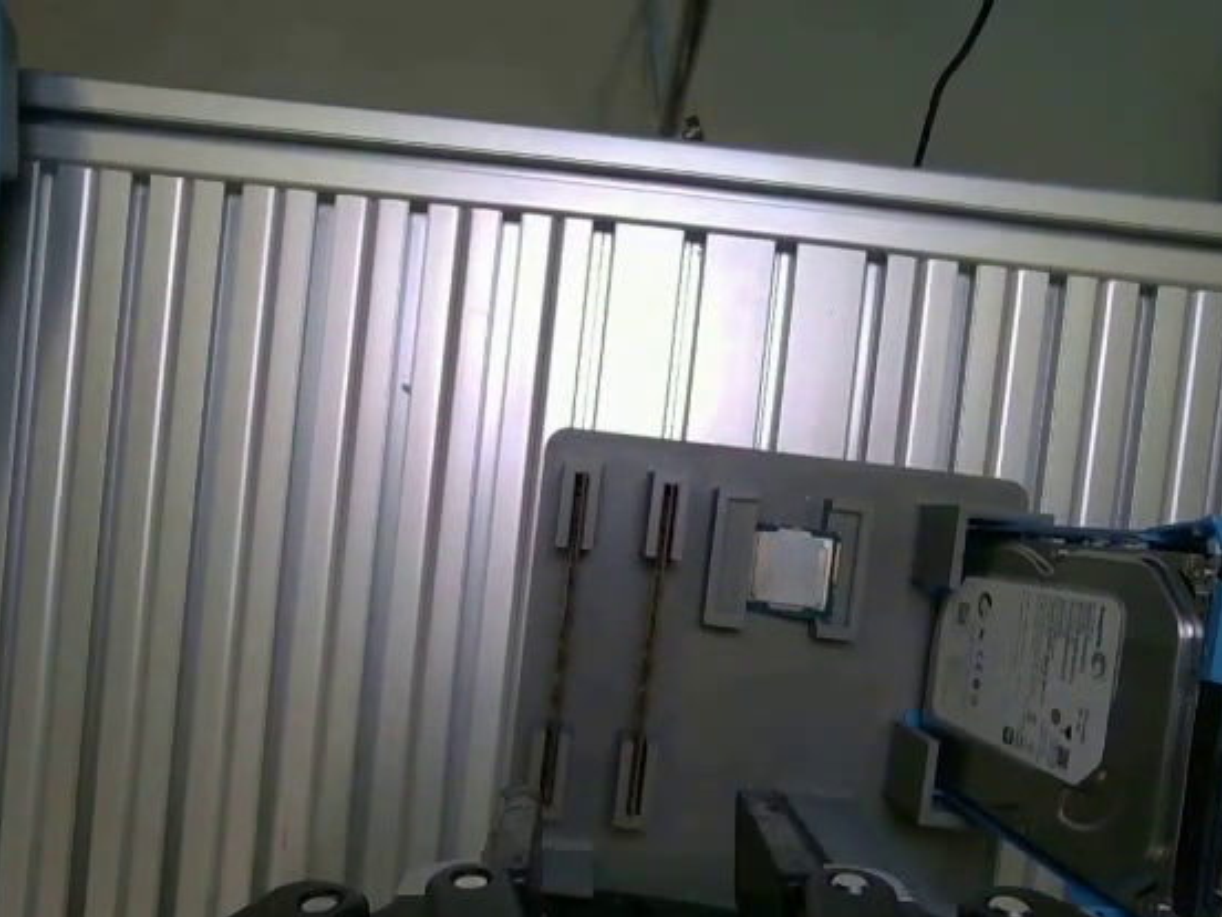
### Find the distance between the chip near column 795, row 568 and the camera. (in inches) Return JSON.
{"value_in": 14.2}

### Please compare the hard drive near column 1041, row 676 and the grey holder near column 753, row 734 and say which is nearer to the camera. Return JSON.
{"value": "hard drive"}

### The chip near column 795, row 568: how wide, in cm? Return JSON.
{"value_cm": 3.2}

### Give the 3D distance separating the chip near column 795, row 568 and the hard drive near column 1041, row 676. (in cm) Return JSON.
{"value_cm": 10.3}

